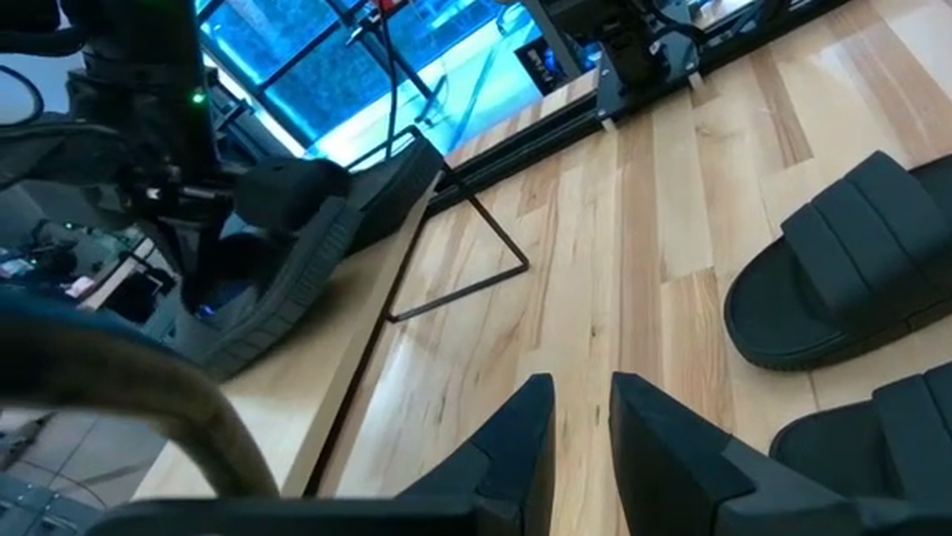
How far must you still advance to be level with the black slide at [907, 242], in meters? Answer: 0.158
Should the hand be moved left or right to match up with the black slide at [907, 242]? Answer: right
